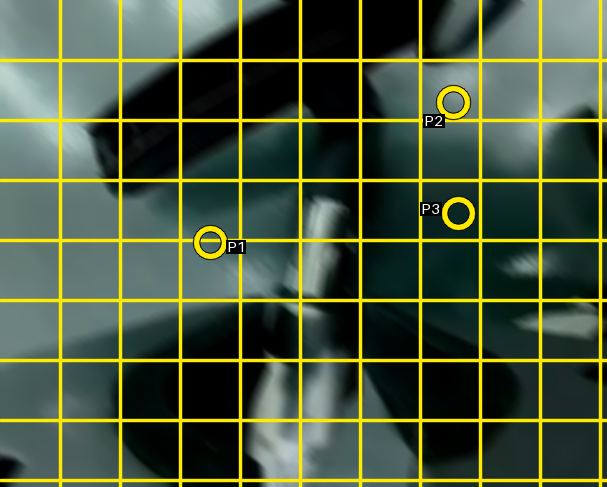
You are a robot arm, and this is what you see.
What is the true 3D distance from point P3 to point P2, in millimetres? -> 89 mm
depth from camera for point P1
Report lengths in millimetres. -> 159 mm
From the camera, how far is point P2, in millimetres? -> 163 mm
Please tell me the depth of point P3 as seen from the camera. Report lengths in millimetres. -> 159 mm
